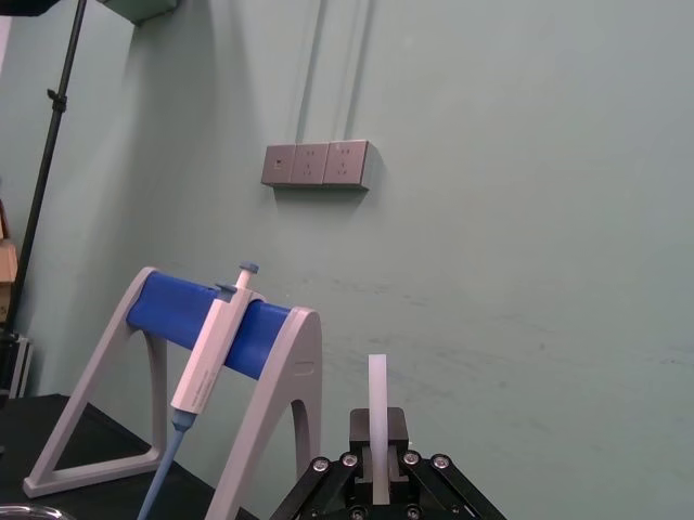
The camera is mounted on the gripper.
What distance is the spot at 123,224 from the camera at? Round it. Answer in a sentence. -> It's about 1.3 m away.
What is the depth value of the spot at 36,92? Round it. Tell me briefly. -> Around 1.9 m.
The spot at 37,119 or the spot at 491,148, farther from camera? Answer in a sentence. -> The spot at 37,119 is the more distant one.
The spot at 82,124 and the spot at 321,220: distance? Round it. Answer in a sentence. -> I get 1.2 m.
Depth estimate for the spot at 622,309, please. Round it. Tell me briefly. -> Estimated at 0.6 m.
